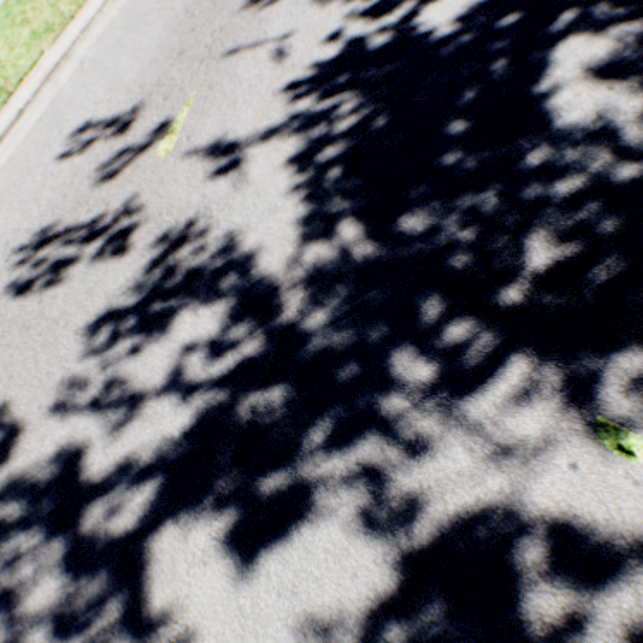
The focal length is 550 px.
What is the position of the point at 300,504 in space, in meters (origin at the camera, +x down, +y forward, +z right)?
(1.01, 3.00, -0.12)

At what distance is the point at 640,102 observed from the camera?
12.6 feet

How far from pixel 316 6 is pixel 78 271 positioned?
361 cm

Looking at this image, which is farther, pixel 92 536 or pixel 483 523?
pixel 92 536

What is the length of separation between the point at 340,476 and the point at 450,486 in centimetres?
59

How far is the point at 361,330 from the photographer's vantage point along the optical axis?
3.50 meters

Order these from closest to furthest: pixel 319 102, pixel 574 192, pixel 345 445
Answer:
1. pixel 345 445
2. pixel 574 192
3. pixel 319 102

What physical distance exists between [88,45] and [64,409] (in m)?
5.12

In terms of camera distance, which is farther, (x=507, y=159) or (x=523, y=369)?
(x=507, y=159)

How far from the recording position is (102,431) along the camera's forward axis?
11.8ft

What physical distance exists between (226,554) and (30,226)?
3.78 metres

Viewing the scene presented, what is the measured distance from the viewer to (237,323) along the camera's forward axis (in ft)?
12.4

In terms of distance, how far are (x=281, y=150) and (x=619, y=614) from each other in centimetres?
385

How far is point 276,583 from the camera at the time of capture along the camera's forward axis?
2815mm

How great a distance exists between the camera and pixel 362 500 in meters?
2.93

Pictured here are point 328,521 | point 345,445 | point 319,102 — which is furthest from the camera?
point 319,102

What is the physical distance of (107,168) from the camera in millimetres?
5245

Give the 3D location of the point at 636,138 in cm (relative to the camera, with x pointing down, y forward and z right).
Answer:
(-118, 370, 203)

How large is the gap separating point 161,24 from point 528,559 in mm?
6668

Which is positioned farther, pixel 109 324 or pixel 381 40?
pixel 381 40

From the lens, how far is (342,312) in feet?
11.8

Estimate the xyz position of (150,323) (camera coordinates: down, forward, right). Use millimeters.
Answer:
(18, 4019, -1270)

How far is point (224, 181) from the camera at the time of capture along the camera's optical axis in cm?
464
